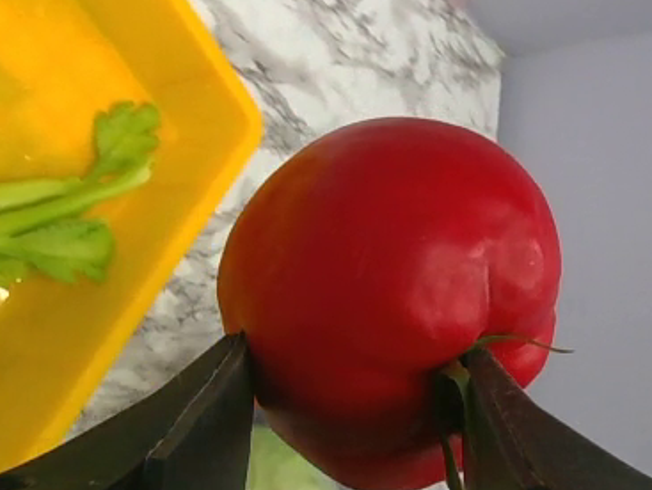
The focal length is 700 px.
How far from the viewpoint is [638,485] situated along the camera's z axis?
73mm

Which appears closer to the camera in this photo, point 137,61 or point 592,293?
point 137,61

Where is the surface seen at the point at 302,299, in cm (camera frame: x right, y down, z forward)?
(-0.4, 1.0, 12.5)

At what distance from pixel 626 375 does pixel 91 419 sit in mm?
590

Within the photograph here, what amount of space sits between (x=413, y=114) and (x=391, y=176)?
598mm

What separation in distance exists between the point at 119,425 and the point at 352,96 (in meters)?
0.551

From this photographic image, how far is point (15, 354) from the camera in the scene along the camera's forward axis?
361mm

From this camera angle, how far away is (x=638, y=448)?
73.2 centimetres

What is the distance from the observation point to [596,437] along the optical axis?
2.492 feet

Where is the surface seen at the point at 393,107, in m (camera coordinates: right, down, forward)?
(0.066, -0.133, 0.677)

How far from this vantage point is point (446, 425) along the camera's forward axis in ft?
0.431

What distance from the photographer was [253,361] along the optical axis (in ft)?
0.447

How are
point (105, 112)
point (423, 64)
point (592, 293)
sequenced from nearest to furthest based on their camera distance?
point (105, 112), point (423, 64), point (592, 293)

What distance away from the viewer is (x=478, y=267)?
0.126 metres

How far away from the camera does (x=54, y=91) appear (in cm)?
39.1

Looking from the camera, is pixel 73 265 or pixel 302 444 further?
pixel 73 265

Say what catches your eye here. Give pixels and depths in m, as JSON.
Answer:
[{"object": "red tomato", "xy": [388, 295], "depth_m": 0.121}]

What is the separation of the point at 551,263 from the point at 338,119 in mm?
483
